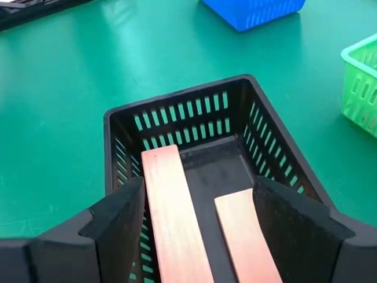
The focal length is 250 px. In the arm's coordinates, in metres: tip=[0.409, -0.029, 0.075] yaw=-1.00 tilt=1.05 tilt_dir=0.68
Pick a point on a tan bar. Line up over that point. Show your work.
Tan bar: pixel (172, 216)
Where the gripper would land: (211, 241)
Offset right in the picture: about -0.023 m
Offset up in the picture: about 0.011 m
Picture right, in the arm's axes = (cos(yaw), sin(yaw)) = (cos(-1.00), sin(-1.00)) = (0.540, -0.841)
Picture up, in the arm's axes = (-sin(yaw), cos(yaw)) = (0.841, 0.540)
Move = offset right * picture right + offset up * picture up = -0.023 * (0.540, -0.841) + 0.011 * (0.841, 0.540) = (-0.003, 0.025) m
Goal = tip + move = (0.409, -0.029) + (-0.003, 0.025) = (0.406, -0.004) m
Length of the move = sqrt((-0.003)^2 + 0.025^2) = 0.025 m
Lined up already (within 0.02 m)? 0.025 >= 0.02, so no
